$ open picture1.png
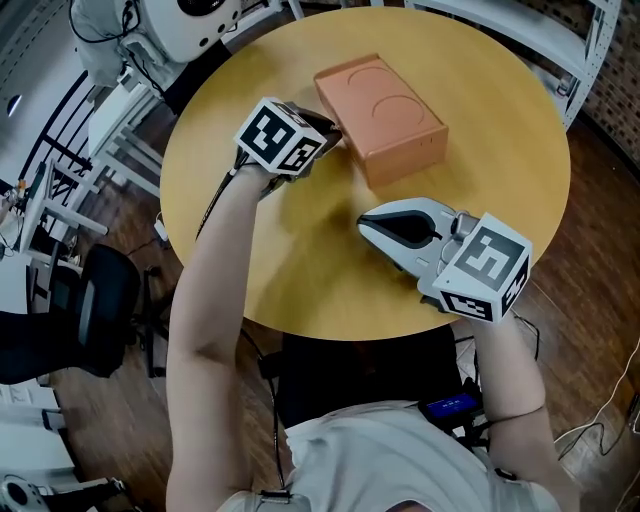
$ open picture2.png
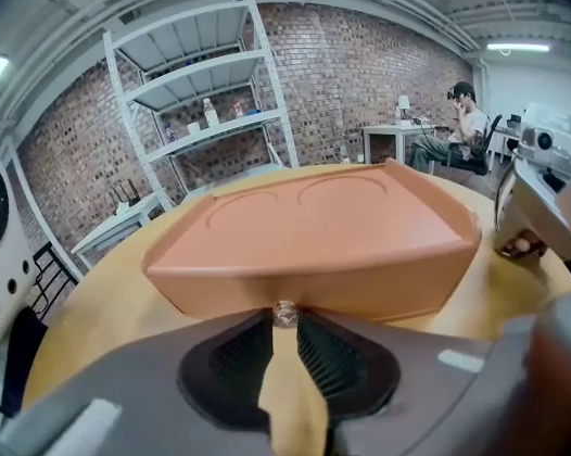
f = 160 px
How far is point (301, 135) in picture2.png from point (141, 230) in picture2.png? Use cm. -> ~167.7 cm
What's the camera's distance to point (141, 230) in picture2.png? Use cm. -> ~46.7 cm
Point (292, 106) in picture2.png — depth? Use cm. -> ~146.4 cm
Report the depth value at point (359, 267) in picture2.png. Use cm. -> ~8.2 cm
